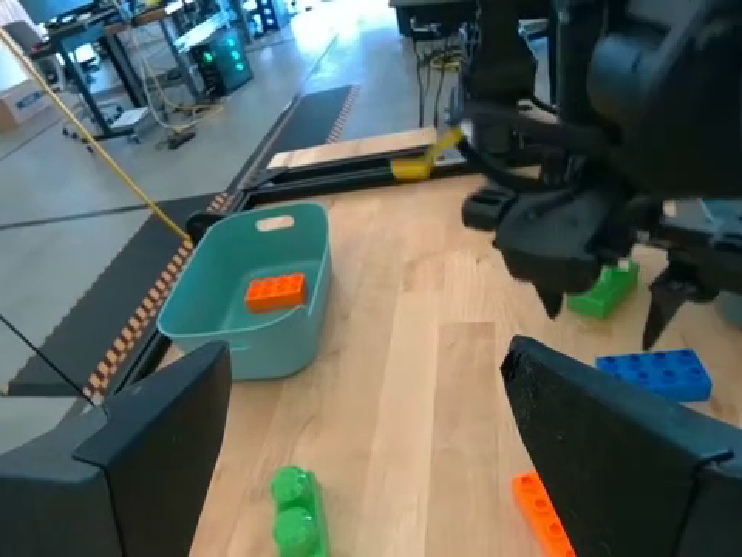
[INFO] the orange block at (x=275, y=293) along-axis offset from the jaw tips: 17 inches
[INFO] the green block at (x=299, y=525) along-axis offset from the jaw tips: 6 inches
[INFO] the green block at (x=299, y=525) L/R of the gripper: left
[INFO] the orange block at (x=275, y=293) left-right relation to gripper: left
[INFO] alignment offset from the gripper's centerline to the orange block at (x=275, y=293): 2 inches left, 6 inches down
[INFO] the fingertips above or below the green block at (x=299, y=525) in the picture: above
